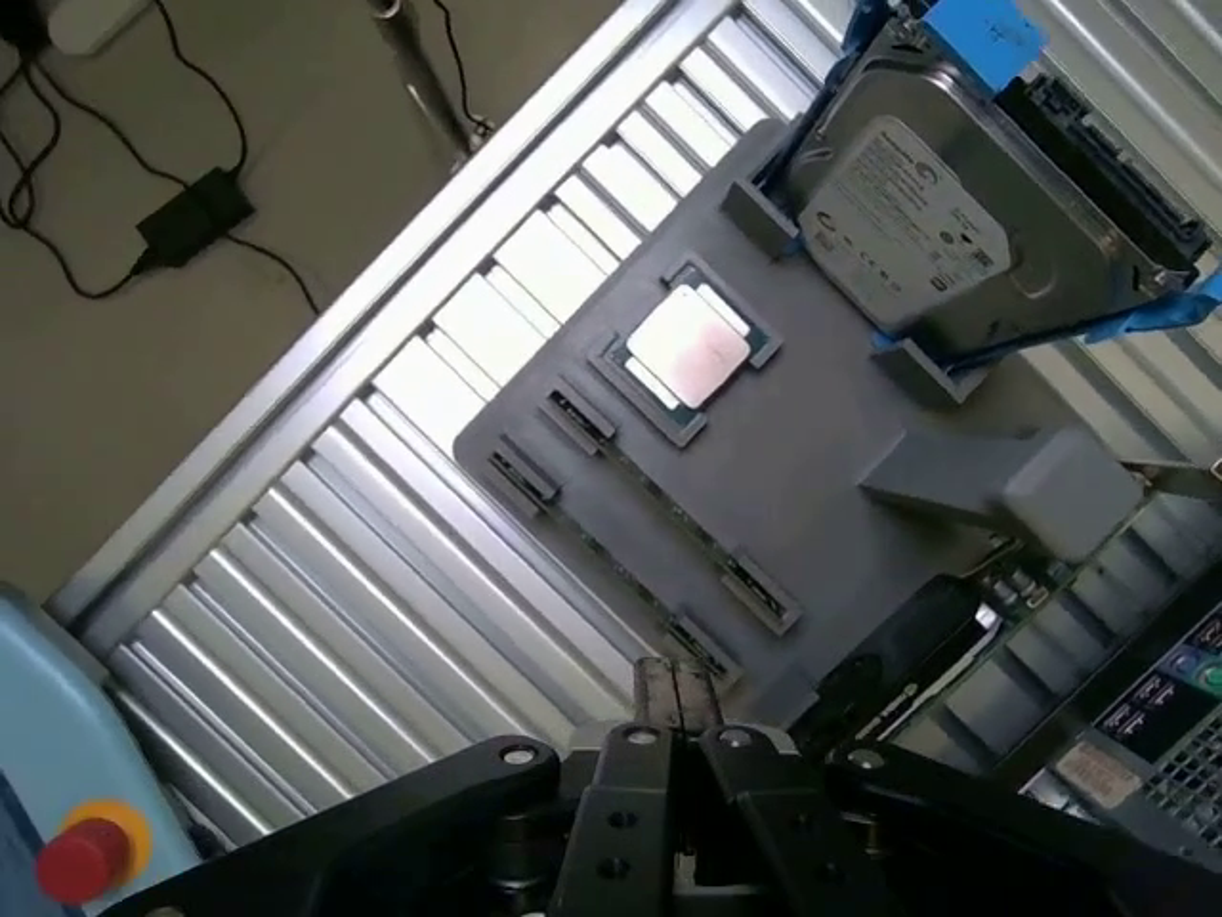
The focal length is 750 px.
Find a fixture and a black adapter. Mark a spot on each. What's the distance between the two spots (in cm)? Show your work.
Fixture: at (802, 476), depth ≈ 33.2 cm
Black adapter: at (189, 218), depth ≈ 121.0 cm
Offset across the image ≈ 86.9 cm
Depth offset = 121.0 - 33.2 = 87.8 cm
Straight-line distance = sqrt(offset across the image^2 + depth offset^2) = sqrt(86.9^2 + 87.8^2) = 123.5 cm
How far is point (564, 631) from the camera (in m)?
0.346
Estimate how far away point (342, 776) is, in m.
0.351
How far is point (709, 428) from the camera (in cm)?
33.2
